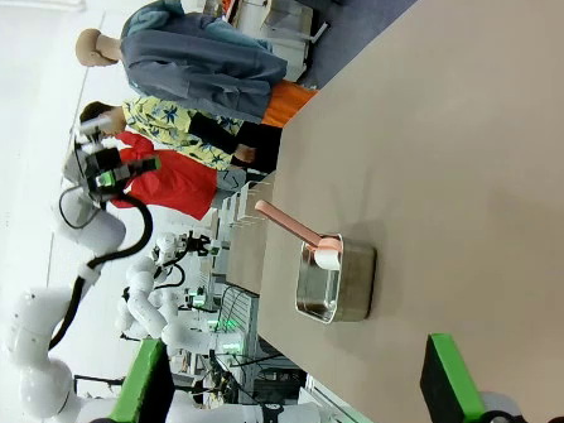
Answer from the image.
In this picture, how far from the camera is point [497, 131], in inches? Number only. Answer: 16.3
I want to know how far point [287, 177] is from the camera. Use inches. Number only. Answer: 45.7
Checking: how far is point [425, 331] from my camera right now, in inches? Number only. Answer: 18.7
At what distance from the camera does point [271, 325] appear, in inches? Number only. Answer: 42.0
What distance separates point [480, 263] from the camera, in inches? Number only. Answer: 16.2
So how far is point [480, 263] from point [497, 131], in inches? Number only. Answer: 5.1
